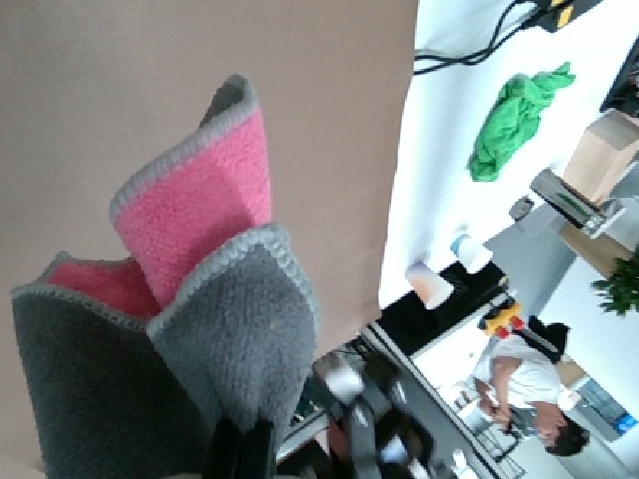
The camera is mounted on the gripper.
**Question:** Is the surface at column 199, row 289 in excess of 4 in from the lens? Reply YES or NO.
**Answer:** YES

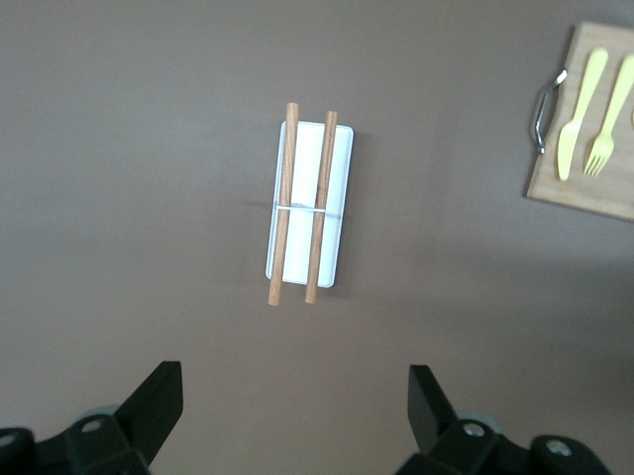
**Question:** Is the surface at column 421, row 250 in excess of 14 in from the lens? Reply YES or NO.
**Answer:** YES

